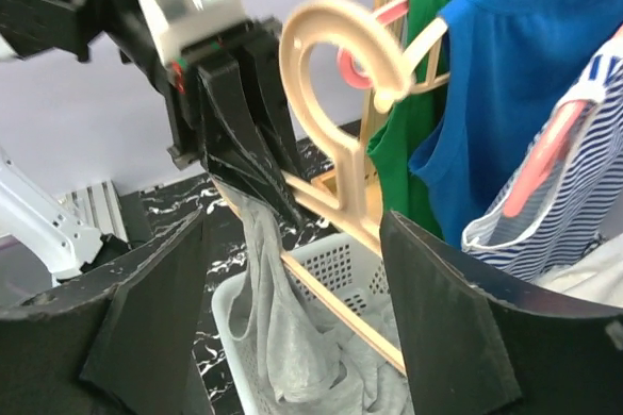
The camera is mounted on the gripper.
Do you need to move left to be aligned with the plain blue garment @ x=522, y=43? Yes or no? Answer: No
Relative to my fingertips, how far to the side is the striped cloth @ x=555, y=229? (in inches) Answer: 9.7 to the right
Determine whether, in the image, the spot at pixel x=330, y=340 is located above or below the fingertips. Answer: Below
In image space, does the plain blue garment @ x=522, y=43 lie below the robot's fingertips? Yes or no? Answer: No
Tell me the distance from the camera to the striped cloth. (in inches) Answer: 15.3
